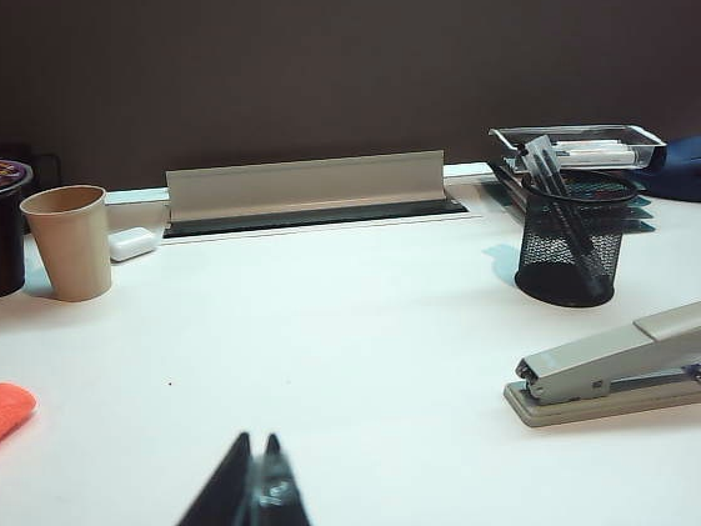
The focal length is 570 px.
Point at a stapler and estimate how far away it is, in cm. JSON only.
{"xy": [639, 366], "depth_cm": 36.3}
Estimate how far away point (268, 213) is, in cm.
73.0
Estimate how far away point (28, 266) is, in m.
0.611
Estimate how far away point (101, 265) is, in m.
0.540
